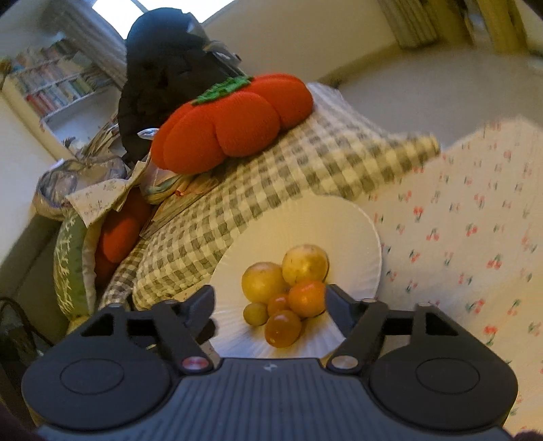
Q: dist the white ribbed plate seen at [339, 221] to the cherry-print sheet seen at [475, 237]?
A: 14.8cm
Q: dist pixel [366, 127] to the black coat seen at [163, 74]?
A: 104.6cm
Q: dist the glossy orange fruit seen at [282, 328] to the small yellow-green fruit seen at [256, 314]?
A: 5.0cm
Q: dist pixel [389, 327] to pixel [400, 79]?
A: 171.3cm
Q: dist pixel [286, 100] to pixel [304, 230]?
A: 25.3cm
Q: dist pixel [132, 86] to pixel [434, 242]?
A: 136.6cm
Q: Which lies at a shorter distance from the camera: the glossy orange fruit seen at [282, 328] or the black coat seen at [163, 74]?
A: the glossy orange fruit
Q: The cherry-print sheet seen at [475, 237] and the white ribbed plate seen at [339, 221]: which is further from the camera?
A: the white ribbed plate
